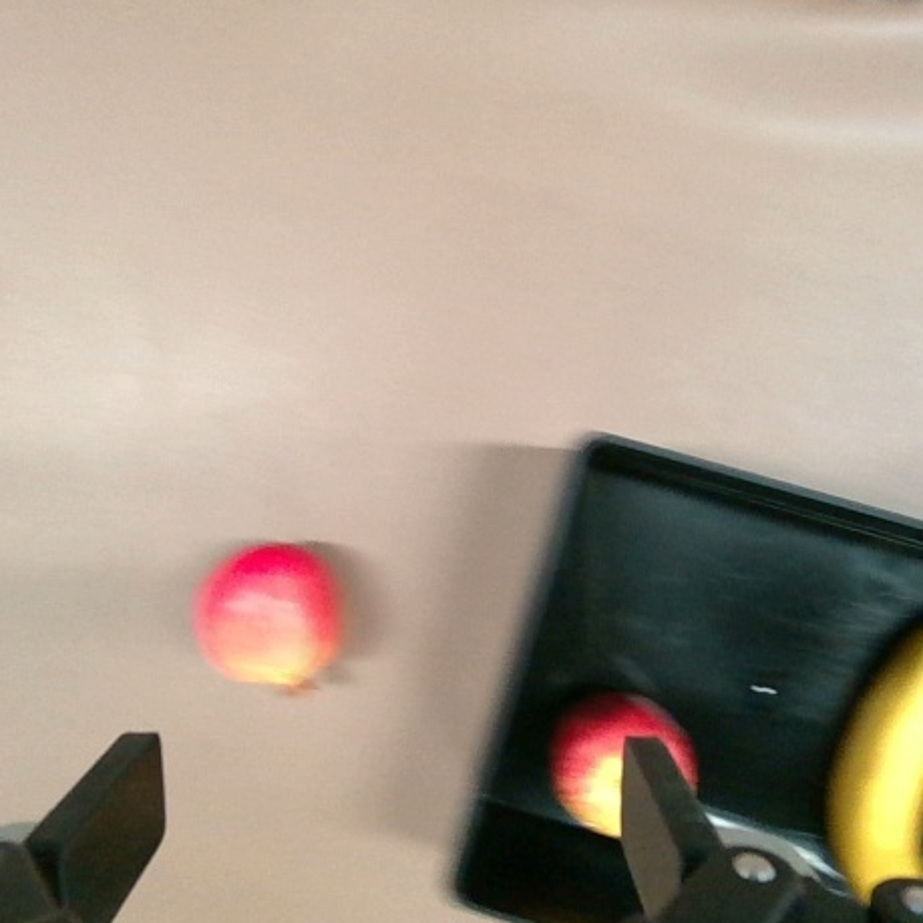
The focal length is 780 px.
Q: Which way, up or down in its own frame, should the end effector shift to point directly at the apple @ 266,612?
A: For pointing at the apple @ 266,612, the required vertical shift in the gripper frame is down.
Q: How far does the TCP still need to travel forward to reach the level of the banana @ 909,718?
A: Measured along the approach axis, the fingertips are short of the banana @ 909,718 by 251mm.
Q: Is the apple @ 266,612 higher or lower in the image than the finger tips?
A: The apple @ 266,612 is higher in the image.
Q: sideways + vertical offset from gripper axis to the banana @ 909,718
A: The alignment correction needed for the banana @ 909,718 in the gripper's own frame is 266mm to the right and 90mm down.
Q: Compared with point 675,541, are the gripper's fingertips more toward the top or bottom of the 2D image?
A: The gripper's fingertips are nearer the bottom of the 2D image than point 675,541.
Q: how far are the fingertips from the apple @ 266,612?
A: The gap from the gripper tips to the apple @ 266,612 is around 256mm.
